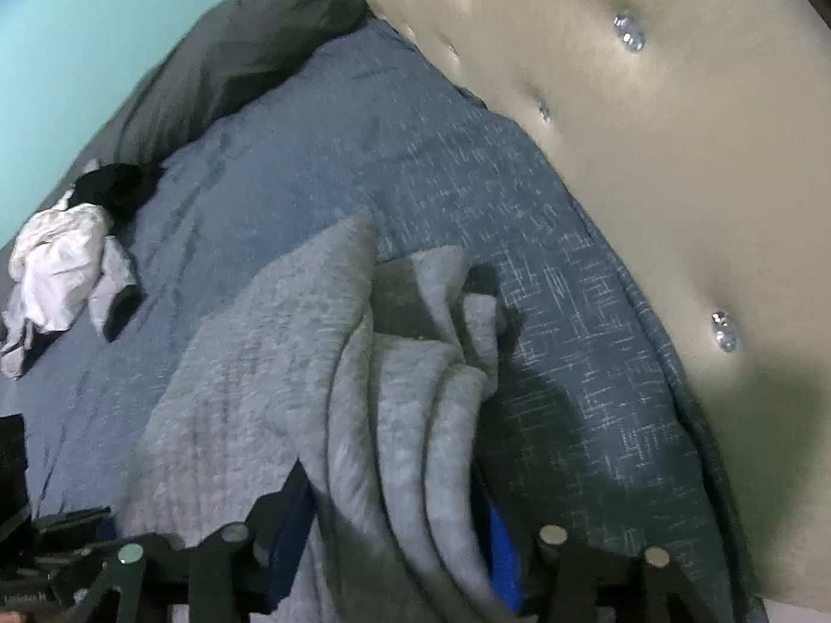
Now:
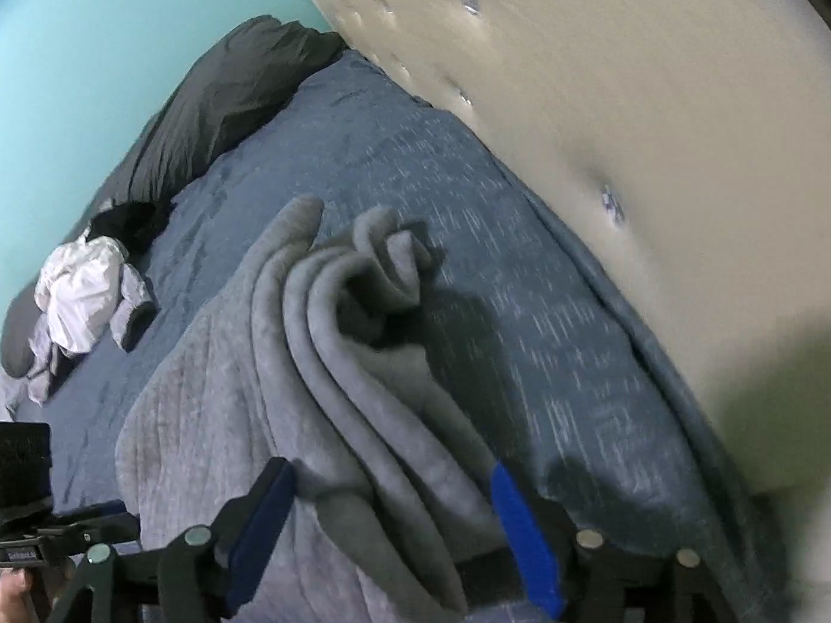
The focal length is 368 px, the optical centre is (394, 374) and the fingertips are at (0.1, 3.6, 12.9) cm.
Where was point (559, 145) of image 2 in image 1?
[690, 259]
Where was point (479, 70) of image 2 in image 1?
[598, 102]
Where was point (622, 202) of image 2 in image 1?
[738, 331]
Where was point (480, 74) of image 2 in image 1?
[598, 110]
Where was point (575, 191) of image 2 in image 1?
[686, 299]
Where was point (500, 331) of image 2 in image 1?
[586, 442]
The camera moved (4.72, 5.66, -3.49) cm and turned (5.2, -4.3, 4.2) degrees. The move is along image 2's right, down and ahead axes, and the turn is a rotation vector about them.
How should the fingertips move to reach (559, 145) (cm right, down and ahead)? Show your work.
In image 1: (690, 259)
Lens distortion: too large to triangulate
Estimated depth ≈ 14.1 cm
Right of the camera ≈ 8.1 cm
Down from the camera ≈ -11.2 cm
From the fingertips = (right, down, depth) - fingertips = (8.1, -11.2, 14.1) - (0.1, 3.6, 12.9) = (8.0, -14.8, 1.2) cm
Between the fingers? no
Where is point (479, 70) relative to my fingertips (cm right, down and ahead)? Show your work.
In image 1: (598, 102)
Lens distortion: too large to triangulate
Estimated depth ≈ 16.2 cm
Right of the camera ≈ 5.1 cm
Down from the camera ≈ -18.5 cm
From the fingertips = (right, down, depth) - fingertips = (5.1, -18.5, 16.2) - (0.1, 3.6, 12.9) = (5.0, -22.1, 3.3) cm
Between the fingers? no
